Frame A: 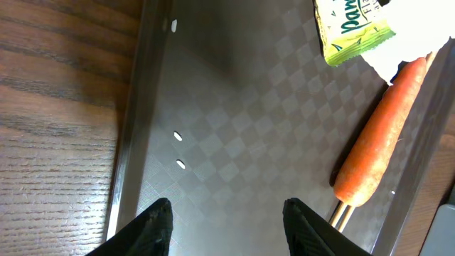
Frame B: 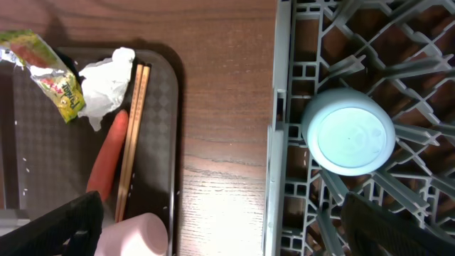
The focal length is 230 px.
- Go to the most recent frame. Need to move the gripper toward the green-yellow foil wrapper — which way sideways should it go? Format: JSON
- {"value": "left"}
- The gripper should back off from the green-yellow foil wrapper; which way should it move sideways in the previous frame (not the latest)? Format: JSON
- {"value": "left"}
